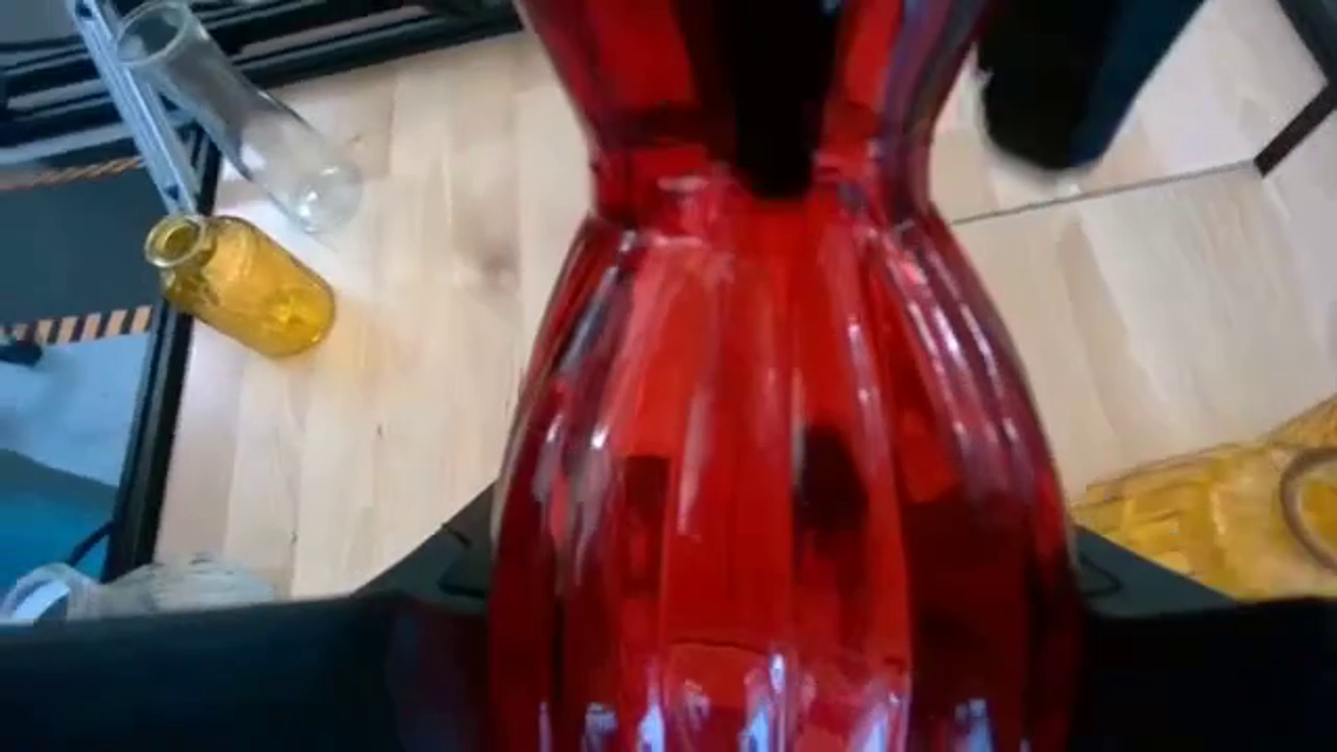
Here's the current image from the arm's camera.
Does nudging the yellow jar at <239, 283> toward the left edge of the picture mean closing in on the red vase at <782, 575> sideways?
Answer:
no
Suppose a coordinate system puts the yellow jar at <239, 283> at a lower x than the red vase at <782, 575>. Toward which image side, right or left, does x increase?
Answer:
right
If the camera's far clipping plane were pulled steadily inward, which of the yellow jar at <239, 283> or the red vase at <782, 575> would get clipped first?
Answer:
the yellow jar
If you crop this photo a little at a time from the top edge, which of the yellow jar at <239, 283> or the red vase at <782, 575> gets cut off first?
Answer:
the yellow jar
